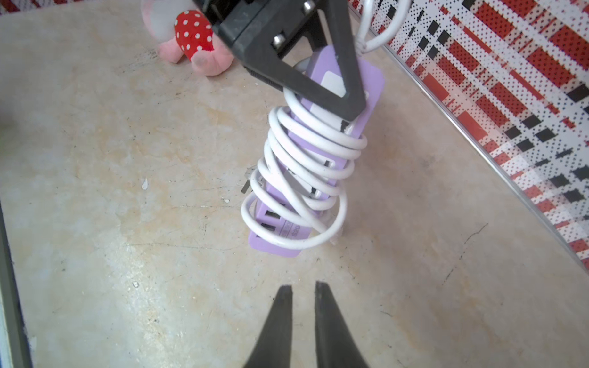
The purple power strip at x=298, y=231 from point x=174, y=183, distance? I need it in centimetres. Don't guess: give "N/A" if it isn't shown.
23.9 cm

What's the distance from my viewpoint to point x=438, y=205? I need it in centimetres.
36.8 cm

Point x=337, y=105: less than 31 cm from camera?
yes

